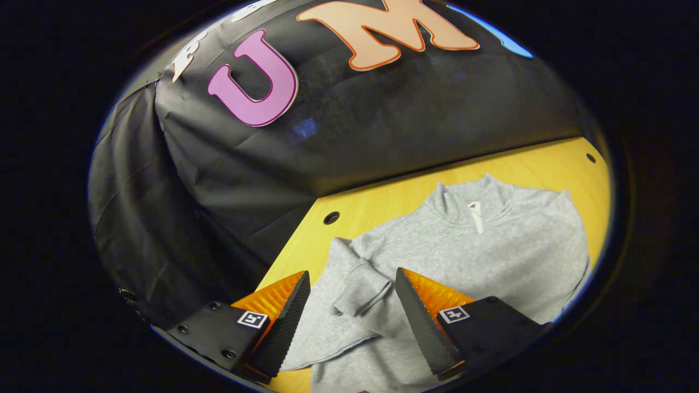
please estimate depth for the black cloth wall seen at (x=383, y=119)
[centimetres] Just the number.
=> 36.1
What's the distance to the collar seen at (x=467, y=197) from the camera position (centimetres)? Just the number.
=> 28.8
Is the camera closer to the spot at (x=242, y=302) than to the sweater seen at (x=491, y=256)?
=> yes
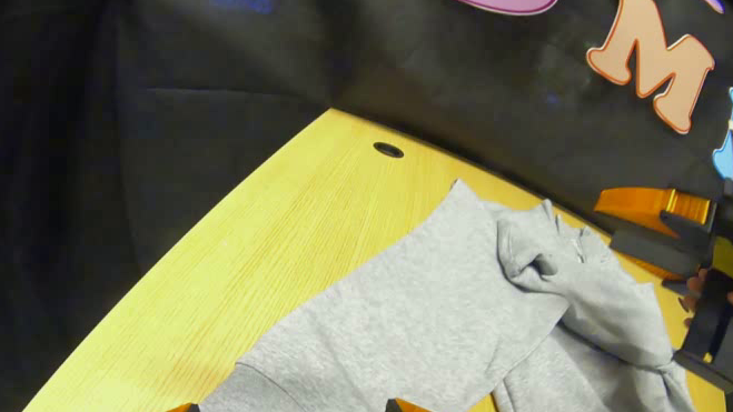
please estimate depth for the table seen at (x=254, y=243)
[centimetres] Just the number.
=> 28.6
What's the distance to the grey sweater seen at (x=409, y=342) from the camera position (centimetres)? Just the number.
=> 24.8
Is the camera closer to the spot at (x=6, y=279) than to the spot at (x=349, y=360)?
=> no
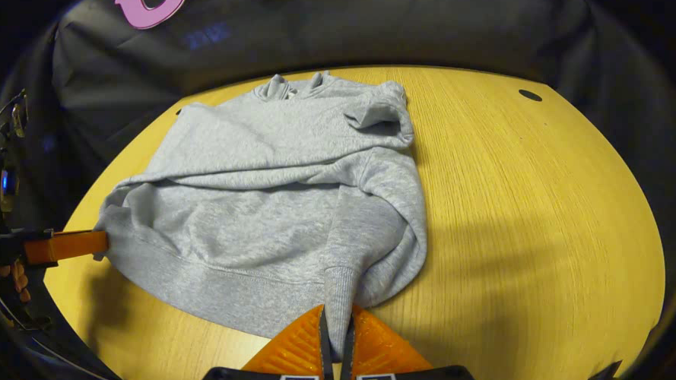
please estimate depth for the spot at (x=163, y=80)
[centimetres] Just the number.
=> 53.5
What's the distance to the spot at (x=360, y=85) from the camera position (centimetres)? Just the number.
=> 36.6
